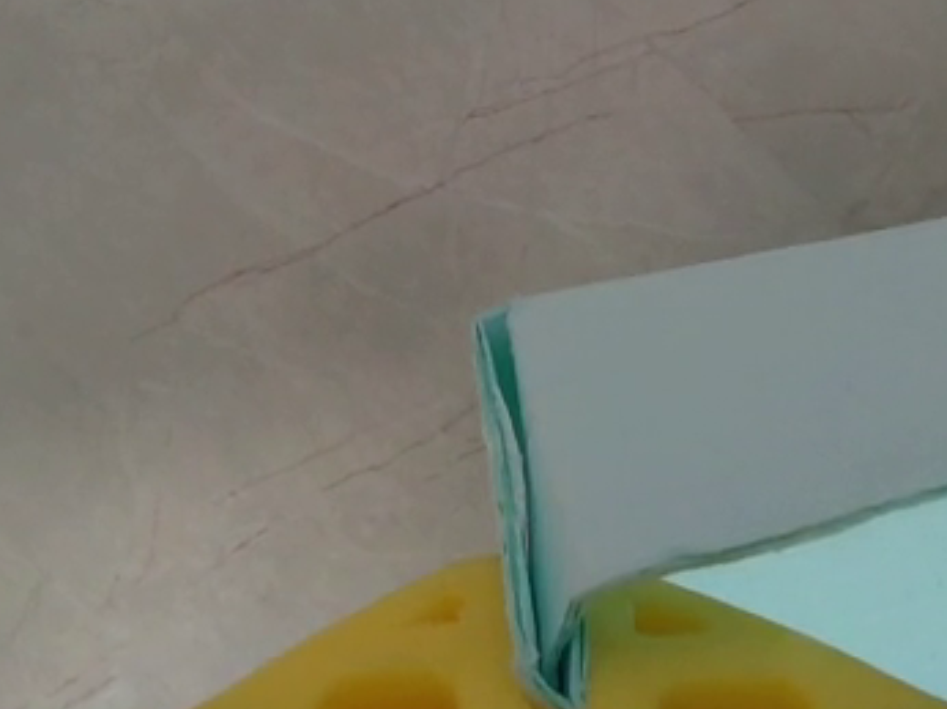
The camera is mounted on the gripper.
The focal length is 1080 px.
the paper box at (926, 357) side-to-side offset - 26 mm to the right.
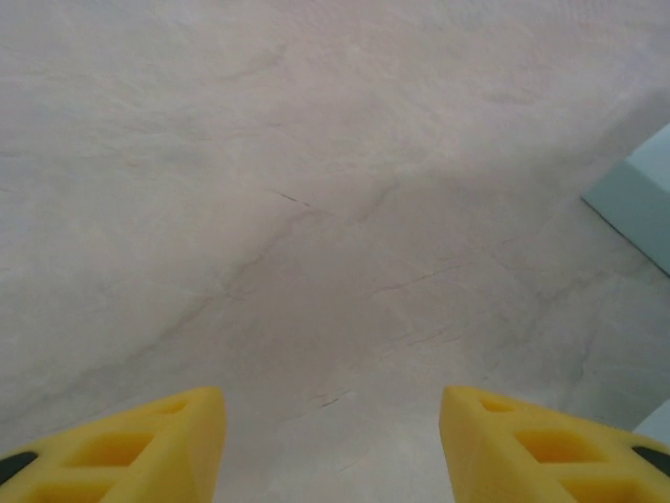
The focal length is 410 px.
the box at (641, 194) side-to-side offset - 185 mm to the right.
